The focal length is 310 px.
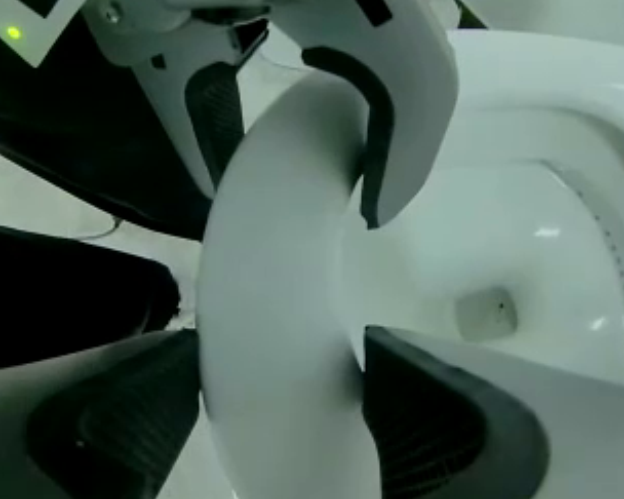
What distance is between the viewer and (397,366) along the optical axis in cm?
8.4

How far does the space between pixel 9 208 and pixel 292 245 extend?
3.292 feet

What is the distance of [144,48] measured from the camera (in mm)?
84

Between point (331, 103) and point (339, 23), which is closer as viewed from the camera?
point (339, 23)

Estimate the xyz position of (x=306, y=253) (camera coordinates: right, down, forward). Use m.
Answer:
(-0.002, 0.002, 0.112)

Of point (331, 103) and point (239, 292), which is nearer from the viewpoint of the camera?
point (239, 292)

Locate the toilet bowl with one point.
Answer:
(600, 251)

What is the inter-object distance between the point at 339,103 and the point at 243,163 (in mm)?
57

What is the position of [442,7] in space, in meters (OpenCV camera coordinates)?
(0.333, -0.564, 0.581)

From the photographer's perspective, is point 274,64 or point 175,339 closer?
point 175,339

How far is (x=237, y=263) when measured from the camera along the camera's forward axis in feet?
0.350

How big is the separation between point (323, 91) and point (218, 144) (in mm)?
55

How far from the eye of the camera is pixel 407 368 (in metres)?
0.080

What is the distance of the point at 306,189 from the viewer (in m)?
0.113

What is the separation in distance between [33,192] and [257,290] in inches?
37.05

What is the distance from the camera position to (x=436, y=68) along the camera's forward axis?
0.078m

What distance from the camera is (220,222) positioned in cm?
10.7

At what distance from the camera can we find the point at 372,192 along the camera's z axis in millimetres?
134
